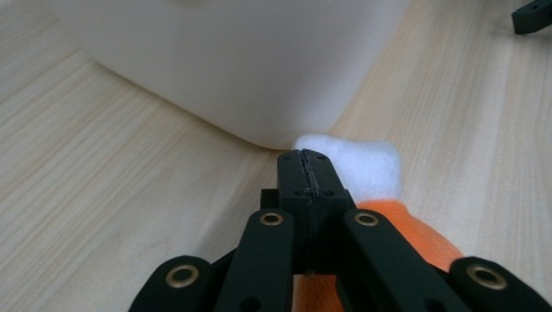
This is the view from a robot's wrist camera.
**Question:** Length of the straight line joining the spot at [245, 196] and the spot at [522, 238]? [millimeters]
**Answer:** They're about 139mm apart.

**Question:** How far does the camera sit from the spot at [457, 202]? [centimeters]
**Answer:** Approximately 14.6cm.

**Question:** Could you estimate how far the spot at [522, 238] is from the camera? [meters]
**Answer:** Roughly 0.139m from the viewpoint.

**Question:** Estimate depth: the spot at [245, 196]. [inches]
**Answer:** About 5.6in from the camera.

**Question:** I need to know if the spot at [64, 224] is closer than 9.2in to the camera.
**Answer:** yes

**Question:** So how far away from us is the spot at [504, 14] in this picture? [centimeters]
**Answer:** Roughly 22.2cm.

